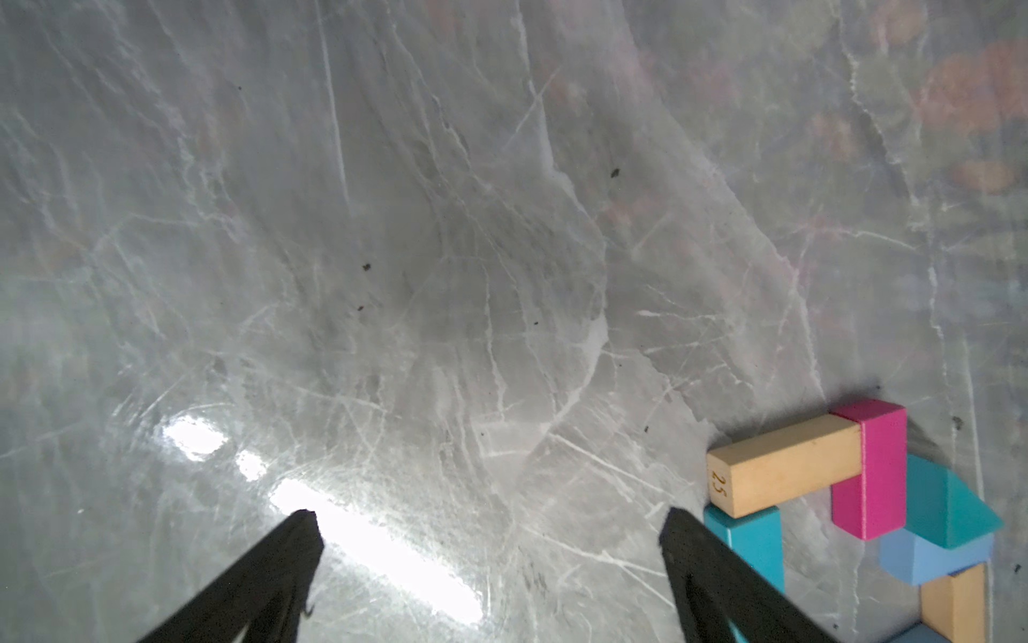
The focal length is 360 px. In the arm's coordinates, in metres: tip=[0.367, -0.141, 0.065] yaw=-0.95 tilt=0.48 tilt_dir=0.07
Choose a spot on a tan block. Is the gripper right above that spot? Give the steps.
Tan block: pixel (794, 461)
Where the gripper would land: (468, 447)
Offset right in the picture ≈ 0.149 m
Offset up in the picture ≈ -0.015 m
Picture right, in the arm's axes = (cos(yaw), sin(yaw)) = (cos(-0.95), sin(-0.95)) = (0.582, -0.813)
Picture up, in the arm's axes = (-sin(yaw), cos(yaw)) = (0.813, 0.582)
Move = offset right · picture right + offset up · picture up = 0.149 · (0.582, -0.813) + (-0.015) · (0.813, 0.582) = (0.075, -0.130) m
Goal = tip + move = (0.367, -0.141) + (0.075, -0.130) = (0.442, -0.271) m
Distance to move = √(0.075² + (-0.130)²) = 0.150 m
Lined up (within 0.02 m)? 0.150 ≥ 0.02, so no
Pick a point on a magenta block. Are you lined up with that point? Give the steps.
Magenta block: pixel (869, 499)
Where the gripper would land: (468, 447)
Offset right in the picture ≈ 0.198 m
Offset up in the picture ≈ -0.038 m
Picture right, in the arm's axes = (cos(yaw), sin(yaw)) = (cos(-0.95), sin(-0.95)) = (0.582, -0.813)
Picture up, in the arm's axes = (-sin(yaw), cos(yaw)) = (0.813, 0.582)
Move = offset right · picture right + offset up · picture up = 0.198 · (0.582, -0.813) + (-0.038) · (0.813, 0.582) = (0.084, -0.183) m
Goal = tip + move = (0.367, -0.141) + (0.084, -0.183) = (0.451, -0.324) m
Distance to move = √(0.084² + (-0.183)²) = 0.201 m
Lined up (within 0.02 m)? 0.201 ≥ 0.02, so no
